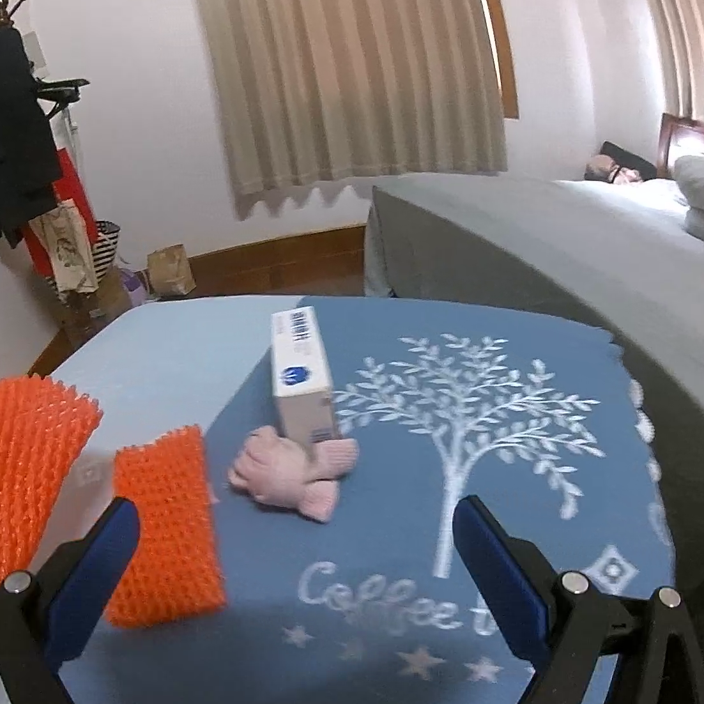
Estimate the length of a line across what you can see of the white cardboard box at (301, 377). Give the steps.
True span ≈ 3.2 cm
Edge pixels: (273, 384), (329, 372)
Span in pixels = √((329 - 273)² + (384 - 372)²) = 57 px
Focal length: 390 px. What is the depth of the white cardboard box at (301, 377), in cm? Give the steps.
Distance from the camera = focal length · true span / span in pixels = 390 · 3.2 / 57 = 21.9 cm
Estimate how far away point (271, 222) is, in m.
1.94
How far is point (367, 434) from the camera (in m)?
0.25
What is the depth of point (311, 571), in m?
0.18
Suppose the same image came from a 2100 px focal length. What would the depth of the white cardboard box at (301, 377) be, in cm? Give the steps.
Distance from the camera = focal length · true span / span in pixels = 2100 · 3.2 / 57 = 117.9 cm
